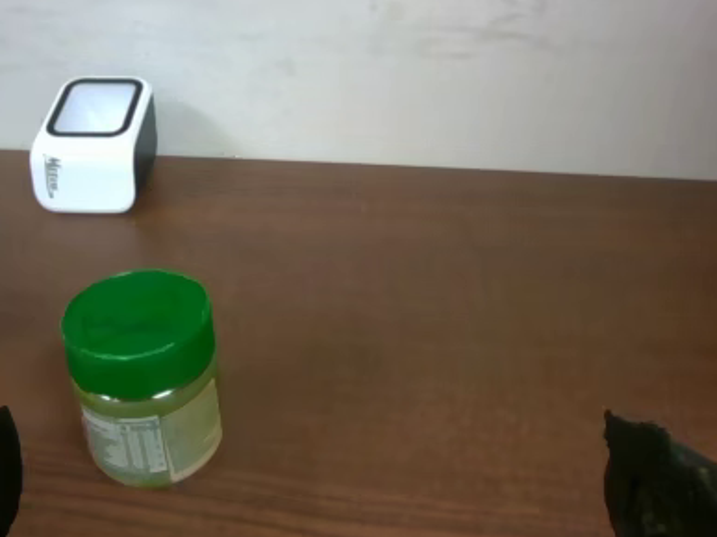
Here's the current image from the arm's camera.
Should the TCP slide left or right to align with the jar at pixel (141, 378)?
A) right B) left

B

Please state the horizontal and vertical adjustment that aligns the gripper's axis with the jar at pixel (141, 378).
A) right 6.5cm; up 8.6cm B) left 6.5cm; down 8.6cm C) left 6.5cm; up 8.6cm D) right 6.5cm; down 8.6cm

B

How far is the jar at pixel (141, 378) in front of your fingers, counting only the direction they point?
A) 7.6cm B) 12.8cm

B

